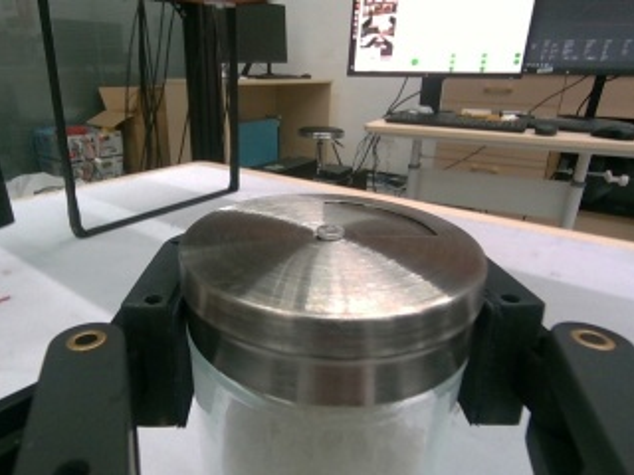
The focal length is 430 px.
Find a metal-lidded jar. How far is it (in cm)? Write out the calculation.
Location: (333, 282)
Edge pixels: (191, 334), (470, 334)
Size in pixels = 470 − 191 = 279 px
Real size ≈ 4.9 cm
Distance from the camera = focal length × real size ÷ size in pixels = 430 × 4.9 ÷ 279 = 7.6 cm
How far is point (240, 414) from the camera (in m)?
0.074
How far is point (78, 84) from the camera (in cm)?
397.2
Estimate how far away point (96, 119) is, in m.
4.138
